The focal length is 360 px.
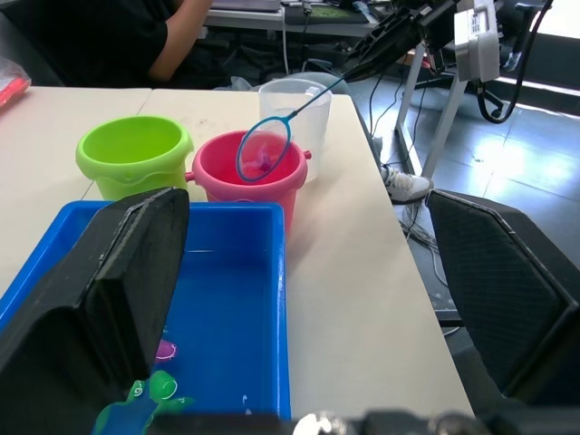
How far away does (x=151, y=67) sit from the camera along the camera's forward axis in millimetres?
916

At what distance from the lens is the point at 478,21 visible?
264 mm

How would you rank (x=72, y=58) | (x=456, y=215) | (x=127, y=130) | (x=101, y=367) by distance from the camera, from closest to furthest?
(x=101, y=367), (x=456, y=215), (x=127, y=130), (x=72, y=58)

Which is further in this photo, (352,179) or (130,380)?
(352,179)

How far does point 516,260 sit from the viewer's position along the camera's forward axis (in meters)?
0.066

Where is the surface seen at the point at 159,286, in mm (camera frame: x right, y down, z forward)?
(-27, 15, 74)

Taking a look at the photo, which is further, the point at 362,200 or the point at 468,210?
the point at 362,200

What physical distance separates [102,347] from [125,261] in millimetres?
15

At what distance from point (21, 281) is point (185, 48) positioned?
0.844m

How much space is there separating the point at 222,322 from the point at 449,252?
9.64 inches

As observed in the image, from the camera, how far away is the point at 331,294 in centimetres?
35.3

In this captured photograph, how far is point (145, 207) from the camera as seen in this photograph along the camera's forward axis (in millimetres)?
73

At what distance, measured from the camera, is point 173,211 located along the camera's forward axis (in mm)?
85

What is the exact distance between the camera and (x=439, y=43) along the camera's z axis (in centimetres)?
31.1

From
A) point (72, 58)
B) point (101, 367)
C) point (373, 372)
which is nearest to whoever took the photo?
point (101, 367)

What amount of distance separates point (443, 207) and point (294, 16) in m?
1.118

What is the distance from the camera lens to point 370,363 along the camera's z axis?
300 millimetres

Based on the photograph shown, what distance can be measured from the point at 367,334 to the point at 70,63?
0.955 meters

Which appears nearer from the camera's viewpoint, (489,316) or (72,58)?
(489,316)

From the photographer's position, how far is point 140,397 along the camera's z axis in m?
0.248

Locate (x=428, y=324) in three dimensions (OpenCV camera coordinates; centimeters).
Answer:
(12.9, 10.1, 33.3)

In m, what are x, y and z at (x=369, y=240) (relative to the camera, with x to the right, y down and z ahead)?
(0.092, 0.028, 0.416)

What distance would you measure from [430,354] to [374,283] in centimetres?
8.5
